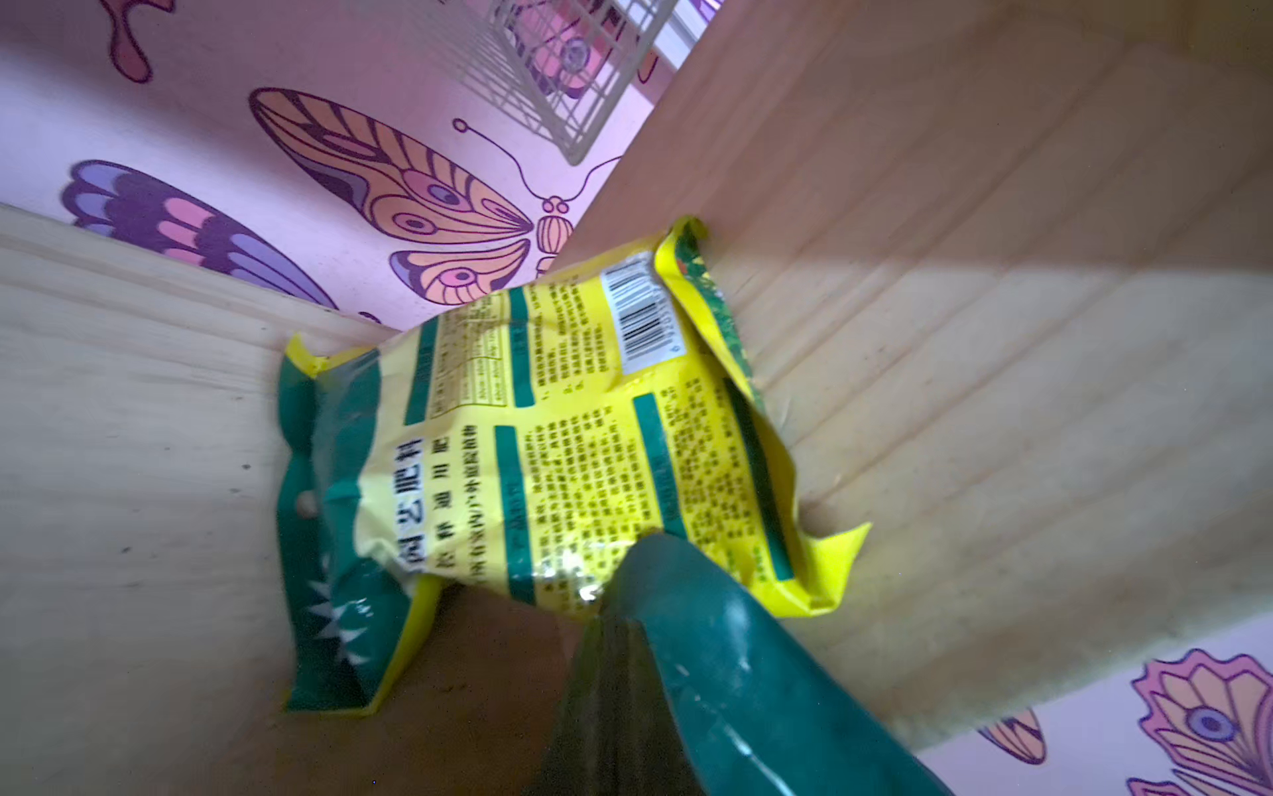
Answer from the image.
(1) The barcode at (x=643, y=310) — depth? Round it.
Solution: 12 cm
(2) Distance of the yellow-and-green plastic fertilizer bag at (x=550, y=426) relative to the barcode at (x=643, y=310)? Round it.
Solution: 4 cm
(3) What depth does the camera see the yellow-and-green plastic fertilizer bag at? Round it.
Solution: 12 cm
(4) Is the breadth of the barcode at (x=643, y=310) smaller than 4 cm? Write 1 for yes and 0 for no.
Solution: 1
